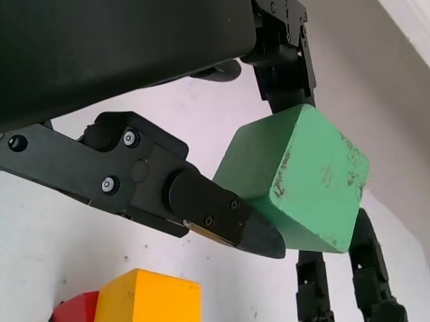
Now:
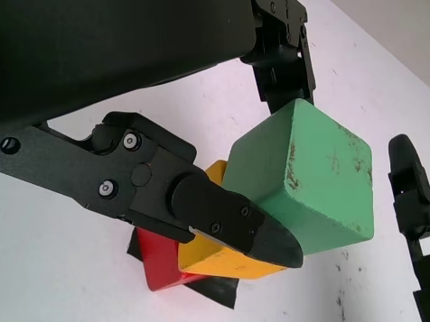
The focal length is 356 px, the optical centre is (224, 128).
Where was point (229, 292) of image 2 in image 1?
out of view
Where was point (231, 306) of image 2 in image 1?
out of view
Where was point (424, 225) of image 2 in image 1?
[317, 316]
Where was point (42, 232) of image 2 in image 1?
out of view
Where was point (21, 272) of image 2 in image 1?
out of view
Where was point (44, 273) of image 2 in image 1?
out of view
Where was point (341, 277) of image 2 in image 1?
out of view
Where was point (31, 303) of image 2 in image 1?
out of view
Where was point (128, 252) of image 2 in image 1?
out of view
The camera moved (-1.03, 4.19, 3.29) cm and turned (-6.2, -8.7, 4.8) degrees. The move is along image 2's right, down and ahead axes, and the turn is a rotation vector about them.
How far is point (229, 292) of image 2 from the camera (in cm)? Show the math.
In image 1: out of view, so can't triangulate
Depth by eye ~ 24.2 cm
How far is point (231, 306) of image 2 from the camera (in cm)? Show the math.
In image 1: out of view, so can't triangulate
Depth by eye ~ 23.9 cm
